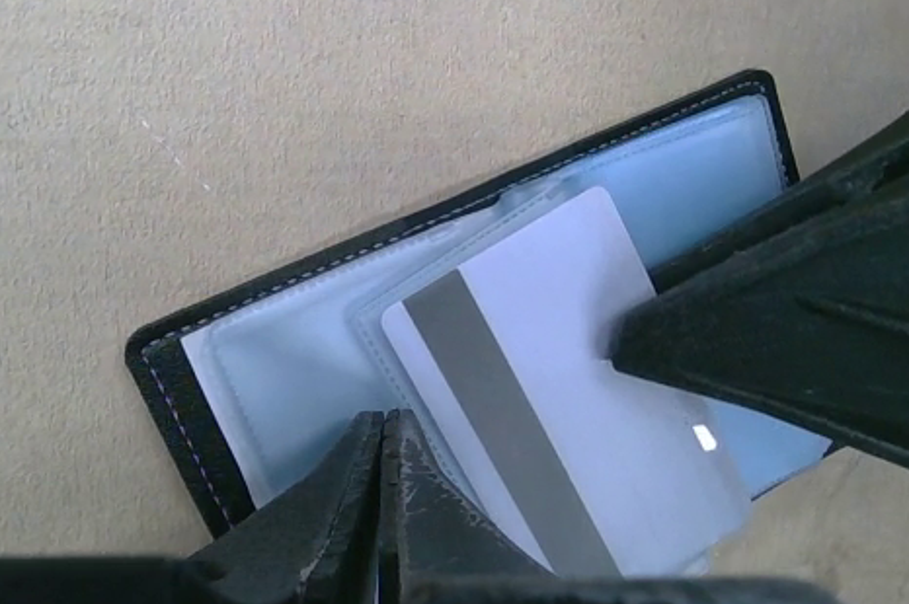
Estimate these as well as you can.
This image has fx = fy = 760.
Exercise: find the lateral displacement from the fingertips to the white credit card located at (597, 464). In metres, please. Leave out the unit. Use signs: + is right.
0.045
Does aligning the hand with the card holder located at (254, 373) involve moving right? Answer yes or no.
no
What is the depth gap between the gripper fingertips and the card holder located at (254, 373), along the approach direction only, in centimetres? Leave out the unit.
0.5
